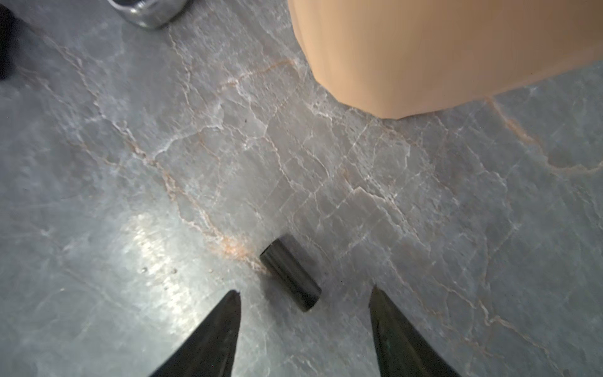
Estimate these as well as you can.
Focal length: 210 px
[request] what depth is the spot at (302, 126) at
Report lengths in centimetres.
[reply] 11.9 centimetres
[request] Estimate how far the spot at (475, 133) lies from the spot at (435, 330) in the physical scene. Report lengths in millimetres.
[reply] 110 millimetres
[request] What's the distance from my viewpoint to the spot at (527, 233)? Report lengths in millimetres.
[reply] 126 millimetres
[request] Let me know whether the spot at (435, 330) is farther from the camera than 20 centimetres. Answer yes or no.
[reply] No
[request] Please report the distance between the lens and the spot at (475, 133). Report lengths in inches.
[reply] 5.0 inches
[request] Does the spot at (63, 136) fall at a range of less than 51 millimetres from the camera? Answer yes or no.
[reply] No
